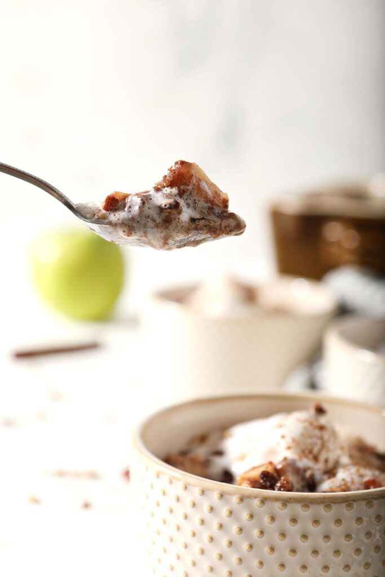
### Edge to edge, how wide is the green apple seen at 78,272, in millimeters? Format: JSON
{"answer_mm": 75}

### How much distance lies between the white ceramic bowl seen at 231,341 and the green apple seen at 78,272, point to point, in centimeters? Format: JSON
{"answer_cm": 24.4}

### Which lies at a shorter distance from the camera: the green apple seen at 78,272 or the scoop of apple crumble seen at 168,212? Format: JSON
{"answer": "scoop of apple crumble"}

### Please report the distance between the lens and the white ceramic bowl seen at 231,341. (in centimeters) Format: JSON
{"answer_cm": 65.4}

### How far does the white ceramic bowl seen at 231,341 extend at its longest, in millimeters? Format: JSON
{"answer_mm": 115}

